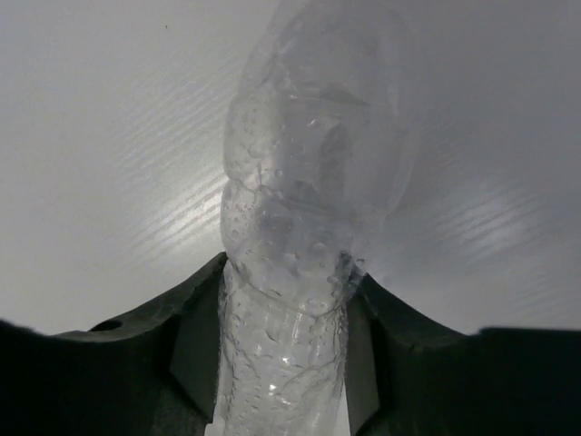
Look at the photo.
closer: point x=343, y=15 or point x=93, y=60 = point x=343, y=15
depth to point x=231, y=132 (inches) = 5.4
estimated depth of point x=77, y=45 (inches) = 5.4
